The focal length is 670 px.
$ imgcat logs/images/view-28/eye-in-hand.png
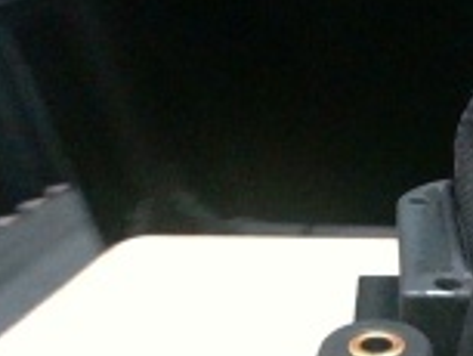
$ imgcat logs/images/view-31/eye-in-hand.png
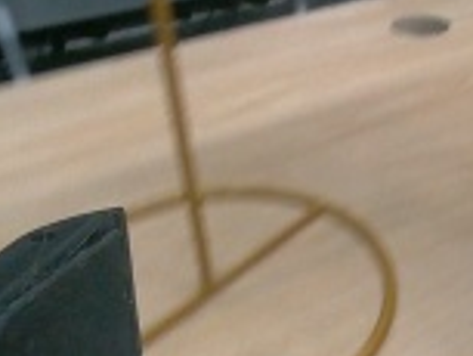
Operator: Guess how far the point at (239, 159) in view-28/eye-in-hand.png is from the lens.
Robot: 144 centimeters
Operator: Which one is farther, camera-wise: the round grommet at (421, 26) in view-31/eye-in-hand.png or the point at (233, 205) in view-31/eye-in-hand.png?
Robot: The round grommet at (421, 26) in view-31/eye-in-hand.png
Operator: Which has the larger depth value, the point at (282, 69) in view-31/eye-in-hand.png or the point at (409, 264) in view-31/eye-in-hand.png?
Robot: The point at (282, 69) in view-31/eye-in-hand.png
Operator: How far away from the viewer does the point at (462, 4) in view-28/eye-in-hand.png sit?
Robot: 97 centimeters
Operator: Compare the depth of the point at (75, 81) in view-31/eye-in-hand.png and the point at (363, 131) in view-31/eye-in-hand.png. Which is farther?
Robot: The point at (75, 81) in view-31/eye-in-hand.png
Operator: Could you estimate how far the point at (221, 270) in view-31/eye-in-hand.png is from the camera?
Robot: 32 centimeters
